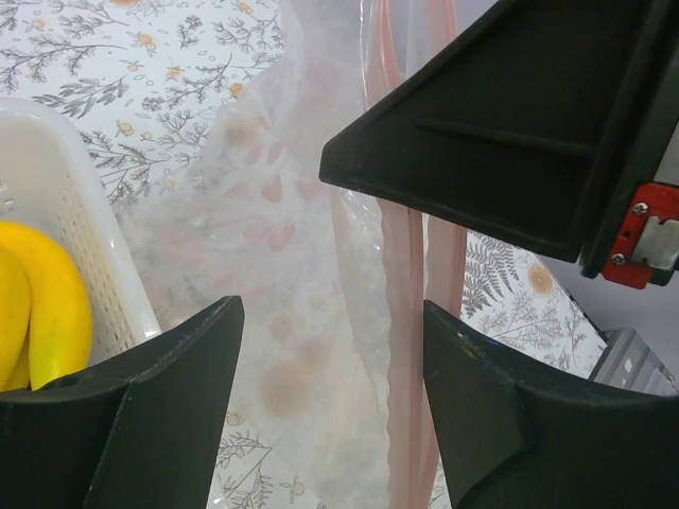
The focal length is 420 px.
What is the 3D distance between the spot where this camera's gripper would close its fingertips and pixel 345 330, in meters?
0.258

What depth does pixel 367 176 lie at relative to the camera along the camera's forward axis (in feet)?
0.412

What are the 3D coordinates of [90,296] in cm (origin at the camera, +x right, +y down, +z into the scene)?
(-16.0, 2.5, 27.4)

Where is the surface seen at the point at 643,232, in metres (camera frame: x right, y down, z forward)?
(0.057, -0.005, 0.075)

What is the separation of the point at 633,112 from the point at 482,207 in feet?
0.120

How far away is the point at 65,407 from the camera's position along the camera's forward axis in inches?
2.09

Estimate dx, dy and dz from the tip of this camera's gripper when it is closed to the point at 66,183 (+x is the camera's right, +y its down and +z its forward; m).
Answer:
(-0.168, -0.066, 0.114)

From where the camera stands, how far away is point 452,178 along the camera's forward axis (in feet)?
0.360

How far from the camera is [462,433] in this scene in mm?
97

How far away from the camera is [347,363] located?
390 millimetres

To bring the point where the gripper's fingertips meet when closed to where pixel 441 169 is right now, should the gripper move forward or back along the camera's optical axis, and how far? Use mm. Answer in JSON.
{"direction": "back", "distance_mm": 38}

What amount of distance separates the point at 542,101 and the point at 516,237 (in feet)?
0.103

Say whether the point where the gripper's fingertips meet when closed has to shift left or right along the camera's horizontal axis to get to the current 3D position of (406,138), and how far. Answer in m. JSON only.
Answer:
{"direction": "right", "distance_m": 0.023}

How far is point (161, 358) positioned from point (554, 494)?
7.6cm

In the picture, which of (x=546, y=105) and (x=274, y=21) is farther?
(x=274, y=21)

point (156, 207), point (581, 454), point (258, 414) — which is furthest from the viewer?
point (156, 207)

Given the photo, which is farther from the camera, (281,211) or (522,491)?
(281,211)

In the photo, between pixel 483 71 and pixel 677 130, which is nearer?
pixel 677 130

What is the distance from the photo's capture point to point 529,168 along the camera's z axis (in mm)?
97

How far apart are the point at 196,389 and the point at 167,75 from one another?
1.366 feet

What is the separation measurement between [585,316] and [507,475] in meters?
0.568

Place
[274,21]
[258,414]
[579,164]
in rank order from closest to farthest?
[579,164] < [258,414] < [274,21]

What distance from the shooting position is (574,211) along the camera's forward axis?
0.296 ft

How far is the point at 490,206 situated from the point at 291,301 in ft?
0.990

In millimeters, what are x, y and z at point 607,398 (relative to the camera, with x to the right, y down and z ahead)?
(43, 22, 63)

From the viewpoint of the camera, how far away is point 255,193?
41.7 centimetres

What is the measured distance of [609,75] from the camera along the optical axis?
0.086 m
